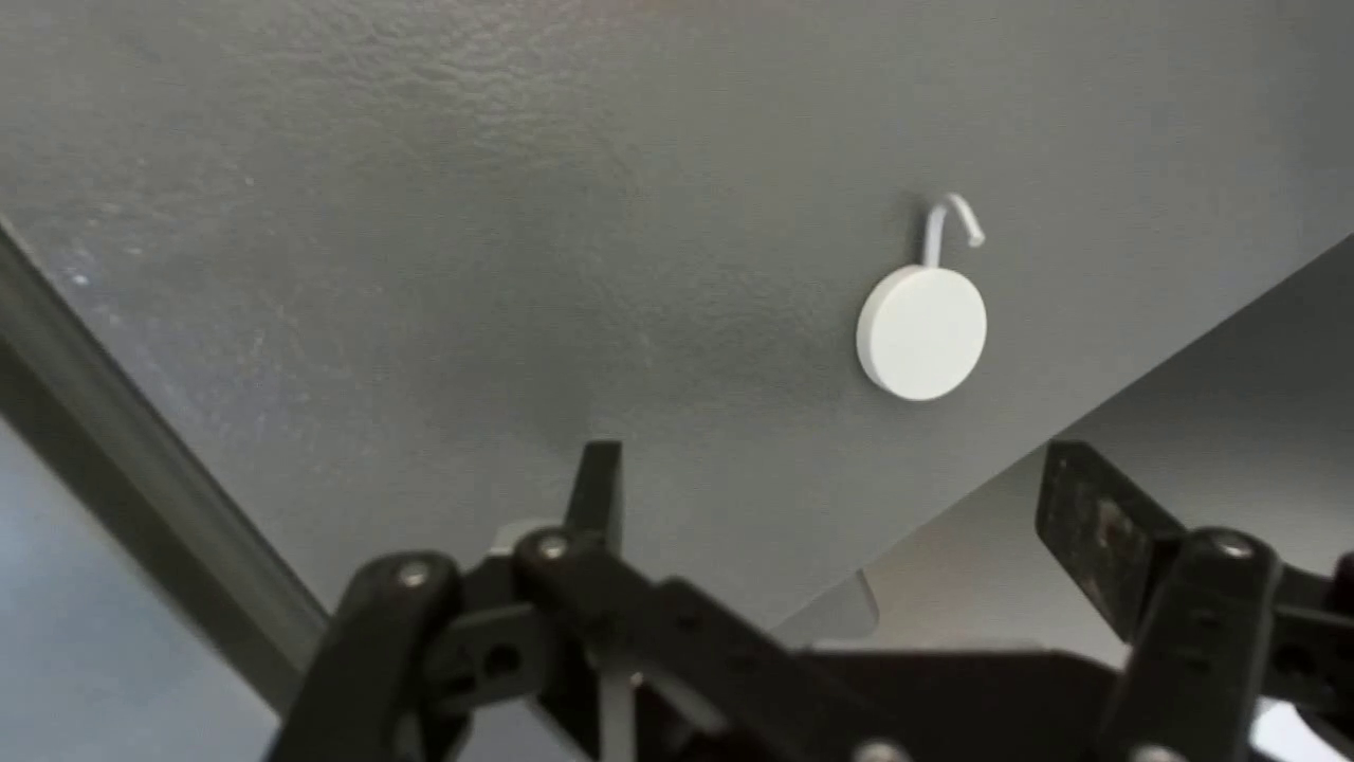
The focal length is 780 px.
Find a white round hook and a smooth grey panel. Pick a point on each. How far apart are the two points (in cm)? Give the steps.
White round hook: at (922, 332), depth ≈ 19.3 cm
Smooth grey panel: at (635, 266), depth ≈ 17.3 cm
Difference across the image ≈ 7.1 cm
Depth difference = 19.3 - 17.3 = 2.0 cm
Distance = √(difference across the image² + depth difference²) = √(7.1² + 2.0²) = 7.4 cm
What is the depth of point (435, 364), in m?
0.165
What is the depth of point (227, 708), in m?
0.168
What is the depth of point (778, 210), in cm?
18.0
